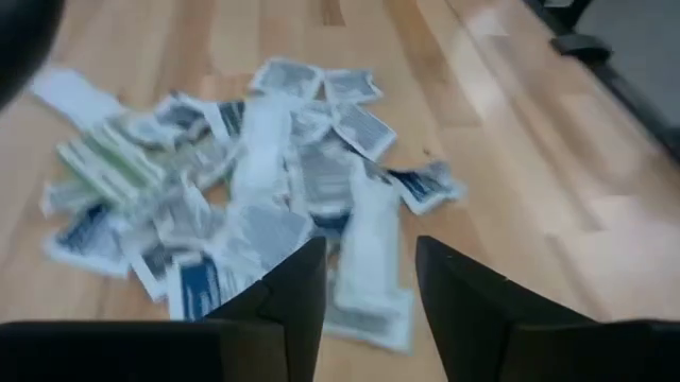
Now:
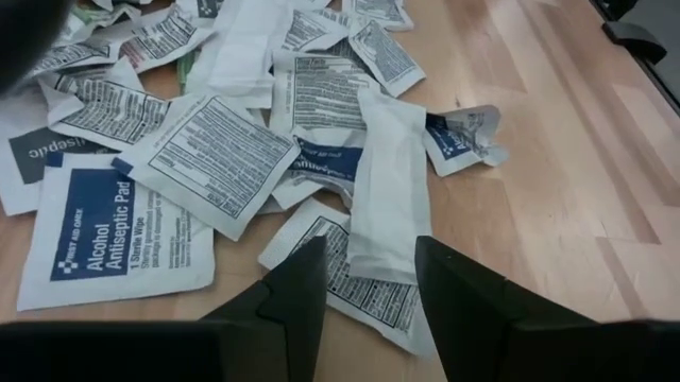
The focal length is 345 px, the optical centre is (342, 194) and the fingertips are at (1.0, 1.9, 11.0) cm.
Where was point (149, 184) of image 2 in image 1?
[225, 265]
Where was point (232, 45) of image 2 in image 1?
[254, 154]
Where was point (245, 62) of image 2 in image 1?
[266, 165]
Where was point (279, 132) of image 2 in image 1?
[298, 211]
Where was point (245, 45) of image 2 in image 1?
[263, 153]
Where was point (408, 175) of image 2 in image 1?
[381, 236]
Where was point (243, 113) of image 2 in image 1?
[272, 204]
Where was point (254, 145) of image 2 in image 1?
[283, 225]
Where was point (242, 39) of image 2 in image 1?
[261, 150]
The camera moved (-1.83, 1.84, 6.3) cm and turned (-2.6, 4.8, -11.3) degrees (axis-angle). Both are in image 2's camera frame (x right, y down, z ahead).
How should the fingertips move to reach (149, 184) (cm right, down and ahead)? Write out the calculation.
Match in image 1: (225, 265)
Lens distortion: small
Corrected for the turn = (225, 265) rotated by (2.6, -4.8, 11.3) degrees = (182, 223)
Disparity in y = 223 - 184 = 39 px
Pixels from centre = 223 - 194 = 29 px
Depth = (focal length * move down - pixels from centre * move ahead) / disparity = (345 * 1.84 - 29 * 6.3) / 39 = (634.8 - 182.7) / 39 = 452.1 / 39 = 11.6 cm
Right of the camera = (x - centre x) * depth / focal length = (149 - 342) * 11.6 / 345 = -6.5 cm
Down from the camera = (y - centre y) * depth / focal length = (184 - 194) * 11.6 / 345 = -0.3 cm
From the fingertips = (right, down, depth) - fingertips = (-6.5, -0.3, 11.6) - (1.0, 1.9, 11.0) = (-7.5, -2.2, 0.6) cm
Between the fingers? no
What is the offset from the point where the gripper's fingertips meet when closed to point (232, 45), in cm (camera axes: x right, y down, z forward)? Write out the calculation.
Match in image 1: (254, 154)
Lens distortion: small
Corrected for the turn = (254, 154) rotated by (2.6, -4.8, 11.3) degrees = (233, 117)
Disparity in y = 117 - 45 = 72 px
Pixels from centre = 117 - 194 = -77 px
Depth = (focal length * move down - pixels from centre * move ahead) / disparity = (345 * 1.84 - (-77) * 6.3) / 72 = (634.8 - (-485.1)) / 72 = 1119.9 / 72 = 15.6 cm
Right of the camera = (x - centre x) * depth / focal length = (232 - 342) * 15.6 / 345 = -5.0 cm
Down from the camera = (y - centre y) * depth / focal length = (45 - 194) * 15.6 / 345 = -6.7 cm
From the fingertips = (right, down, depth) - fingertips = (-5.0, -6.7, 15.6) - (1.0, 1.9, 11.0) = (-6.0, -8.6, 4.6) cm
Between the fingers? no
